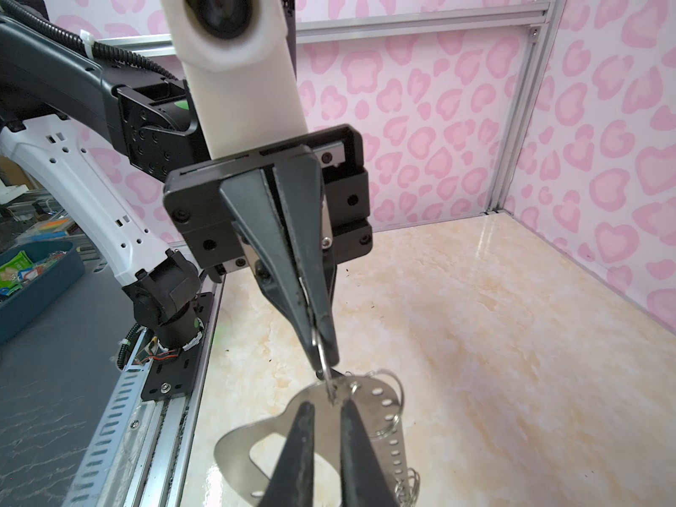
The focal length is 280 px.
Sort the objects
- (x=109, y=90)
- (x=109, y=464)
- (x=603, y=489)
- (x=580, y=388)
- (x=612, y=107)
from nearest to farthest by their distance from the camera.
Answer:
1. (x=109, y=90)
2. (x=603, y=489)
3. (x=109, y=464)
4. (x=580, y=388)
5. (x=612, y=107)

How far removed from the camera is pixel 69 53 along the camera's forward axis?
22.6 cm

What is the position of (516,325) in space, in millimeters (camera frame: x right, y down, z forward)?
(287, 109, 471)

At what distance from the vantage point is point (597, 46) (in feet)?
1.764

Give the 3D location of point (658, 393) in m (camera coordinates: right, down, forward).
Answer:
(0.409, 0.167, 0.381)

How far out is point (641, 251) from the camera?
1.664 feet

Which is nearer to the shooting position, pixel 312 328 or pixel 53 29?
pixel 312 328

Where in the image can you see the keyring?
(325, 367)

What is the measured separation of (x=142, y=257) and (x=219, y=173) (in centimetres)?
31.6

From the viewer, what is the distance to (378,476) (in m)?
0.064

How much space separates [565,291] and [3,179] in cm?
176.0

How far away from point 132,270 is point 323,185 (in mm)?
349

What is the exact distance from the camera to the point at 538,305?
504 mm

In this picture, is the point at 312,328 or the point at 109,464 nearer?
the point at 312,328

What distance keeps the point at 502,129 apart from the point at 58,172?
0.855 m

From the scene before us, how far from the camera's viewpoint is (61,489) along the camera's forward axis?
1.022ft

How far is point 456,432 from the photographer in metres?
0.350

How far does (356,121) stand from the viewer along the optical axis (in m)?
0.659
